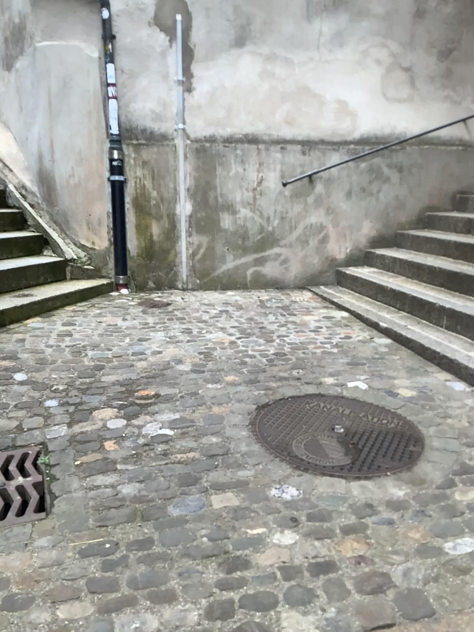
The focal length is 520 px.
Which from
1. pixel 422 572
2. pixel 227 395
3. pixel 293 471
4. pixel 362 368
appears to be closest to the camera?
pixel 422 572

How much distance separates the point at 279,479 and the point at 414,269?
2935mm

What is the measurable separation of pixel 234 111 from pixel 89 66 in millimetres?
1271

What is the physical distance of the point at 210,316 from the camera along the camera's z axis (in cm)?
385

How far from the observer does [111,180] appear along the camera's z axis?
448 centimetres

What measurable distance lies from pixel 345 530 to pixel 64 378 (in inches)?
66.4

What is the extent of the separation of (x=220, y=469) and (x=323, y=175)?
354cm

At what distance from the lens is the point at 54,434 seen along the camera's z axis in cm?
216

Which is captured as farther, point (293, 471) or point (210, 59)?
point (210, 59)

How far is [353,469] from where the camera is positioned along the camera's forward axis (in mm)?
1916

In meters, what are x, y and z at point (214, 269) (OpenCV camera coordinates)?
(-0.19, -0.36, 4.75)

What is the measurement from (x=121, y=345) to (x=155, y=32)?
9.33 feet

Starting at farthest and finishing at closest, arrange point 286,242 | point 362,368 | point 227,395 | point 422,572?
point 286,242 > point 362,368 > point 227,395 > point 422,572

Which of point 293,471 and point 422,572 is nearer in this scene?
point 422,572

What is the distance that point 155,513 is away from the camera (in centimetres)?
165

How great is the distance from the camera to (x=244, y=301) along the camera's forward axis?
4312 mm

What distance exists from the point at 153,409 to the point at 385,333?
5.77ft

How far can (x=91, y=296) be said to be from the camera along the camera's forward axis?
13.7ft

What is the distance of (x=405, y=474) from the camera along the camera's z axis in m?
1.89

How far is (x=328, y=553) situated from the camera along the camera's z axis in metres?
1.48

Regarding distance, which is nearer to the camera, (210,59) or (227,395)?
(227,395)

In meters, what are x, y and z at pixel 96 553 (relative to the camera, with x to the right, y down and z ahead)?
(-0.39, 0.69, 1.47)

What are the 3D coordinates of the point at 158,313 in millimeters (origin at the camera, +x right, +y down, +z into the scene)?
(-579, 33, 3873)
